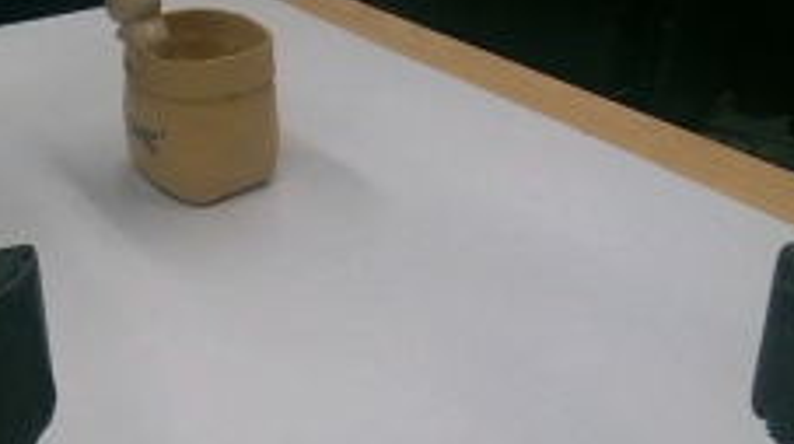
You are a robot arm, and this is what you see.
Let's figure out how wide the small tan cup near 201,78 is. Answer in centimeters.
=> Around 7.5 centimeters.
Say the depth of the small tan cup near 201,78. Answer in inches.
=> Around 13.6 inches.
